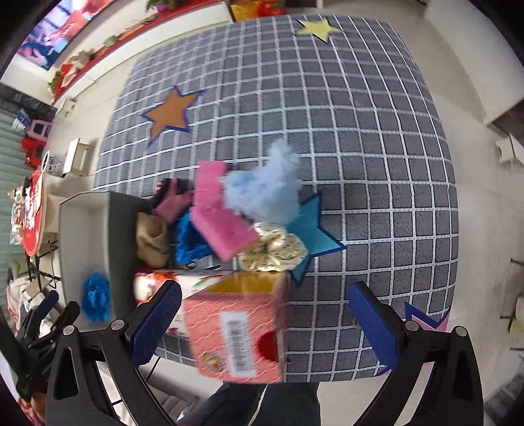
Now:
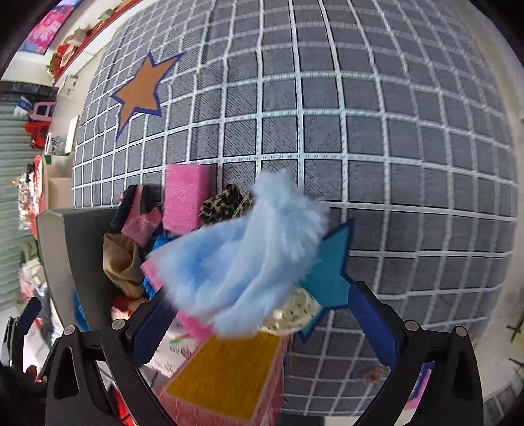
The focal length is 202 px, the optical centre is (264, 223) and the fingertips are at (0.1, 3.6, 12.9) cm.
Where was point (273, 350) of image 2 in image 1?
[273, 284]
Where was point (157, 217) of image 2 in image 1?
[187, 199]
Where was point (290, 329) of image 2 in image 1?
[284, 266]
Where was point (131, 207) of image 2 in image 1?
[167, 190]
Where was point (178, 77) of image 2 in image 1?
[202, 107]
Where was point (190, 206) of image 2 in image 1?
[215, 187]
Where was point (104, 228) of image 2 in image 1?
[138, 210]
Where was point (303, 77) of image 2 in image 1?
[287, 111]
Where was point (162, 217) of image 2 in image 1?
[192, 197]
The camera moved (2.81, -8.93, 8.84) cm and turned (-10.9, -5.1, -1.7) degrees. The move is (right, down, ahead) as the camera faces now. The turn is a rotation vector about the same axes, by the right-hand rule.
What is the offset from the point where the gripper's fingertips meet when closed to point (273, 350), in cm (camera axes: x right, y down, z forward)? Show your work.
Same point in image 1: (273, 284)
Lens distortion: too large to triangulate
Depth by eye ≈ 14.6 cm
Right of the camera ≈ 0.8 cm
Down from the camera ≈ 10.7 cm
From the fingertips = (right, down, depth) - fingertips = (0.8, 10.7, 14.6) - (0.1, 3.6, 12.9) = (0.7, 7.1, 1.7) cm
Is that point where the fingertips would close? no
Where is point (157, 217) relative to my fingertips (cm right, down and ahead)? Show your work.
Same point in image 1: (187, 199)
Lens distortion: noticeable, but triangulation still works here
Corrected for the turn = (187, 199) rotated by (10.9, 5.1, 1.7) degrees = (206, 158)
Parallax in y = 158 - 217 = -59 px
Pixels from centre = 158 - 223 = -65 px
Depth = (focal length * move down - pixels from centre * move ahead) / parallax = (202 * (-8.93) - (-65) * 8.84) / (-59) = (-1803.86 - (-574.6)) / (-59) = -1229.26 / (-59) = 20.8 cm
Right of the camera ≈ -12.2 cm
Down from the camera ≈ -0.7 cm
From the fingertips = (right, down, depth) - fingertips = (-12.2, -0.7, 20.8) - (0.1, 3.6, 12.9) = (-12.3, -4.3, 7.9) cm
Is that point where the fingertips would close? no
